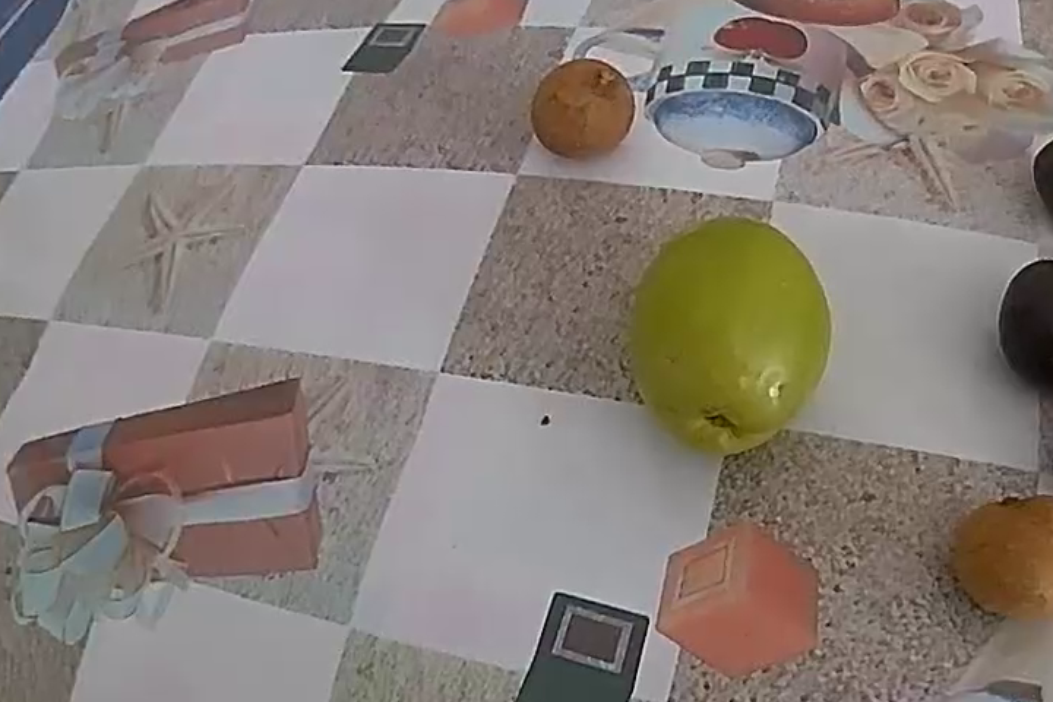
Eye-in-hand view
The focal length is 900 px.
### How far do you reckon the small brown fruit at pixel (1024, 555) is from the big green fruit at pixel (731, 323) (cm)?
about 6.7 cm

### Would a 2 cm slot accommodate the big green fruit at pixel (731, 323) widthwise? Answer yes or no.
no

